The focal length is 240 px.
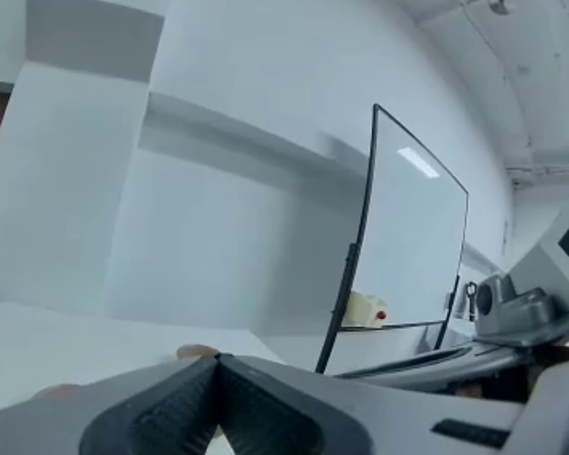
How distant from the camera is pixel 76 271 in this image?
48.1 centimetres

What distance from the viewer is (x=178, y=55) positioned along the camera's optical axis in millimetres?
646

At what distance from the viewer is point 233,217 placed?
0.937 metres

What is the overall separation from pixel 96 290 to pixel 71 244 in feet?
0.499

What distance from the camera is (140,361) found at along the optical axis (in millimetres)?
411

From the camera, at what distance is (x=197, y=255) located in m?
0.861

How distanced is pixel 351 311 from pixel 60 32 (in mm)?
1260

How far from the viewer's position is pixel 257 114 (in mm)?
816

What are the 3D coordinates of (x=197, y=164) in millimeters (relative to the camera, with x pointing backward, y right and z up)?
(-843, -311, 242)

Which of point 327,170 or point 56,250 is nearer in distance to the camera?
point 56,250

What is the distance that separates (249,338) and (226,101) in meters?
0.796

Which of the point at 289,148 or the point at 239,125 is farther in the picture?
the point at 289,148

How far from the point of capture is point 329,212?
1227mm

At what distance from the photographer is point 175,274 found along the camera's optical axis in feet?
2.672

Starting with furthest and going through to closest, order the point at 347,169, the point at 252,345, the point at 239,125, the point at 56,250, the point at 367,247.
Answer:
the point at 347,169, the point at 367,247, the point at 239,125, the point at 252,345, the point at 56,250

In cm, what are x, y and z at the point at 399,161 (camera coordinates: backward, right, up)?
(-103.5, 49.8, 27.8)

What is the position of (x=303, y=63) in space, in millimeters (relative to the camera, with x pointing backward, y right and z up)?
(-942, 115, 684)

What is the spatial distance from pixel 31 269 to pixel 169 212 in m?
0.492

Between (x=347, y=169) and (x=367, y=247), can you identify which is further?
(x=347, y=169)

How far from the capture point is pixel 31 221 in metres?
0.405

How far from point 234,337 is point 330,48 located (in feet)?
4.241

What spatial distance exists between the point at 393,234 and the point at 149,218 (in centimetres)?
96.0

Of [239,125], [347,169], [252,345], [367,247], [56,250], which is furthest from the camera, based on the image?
[347,169]
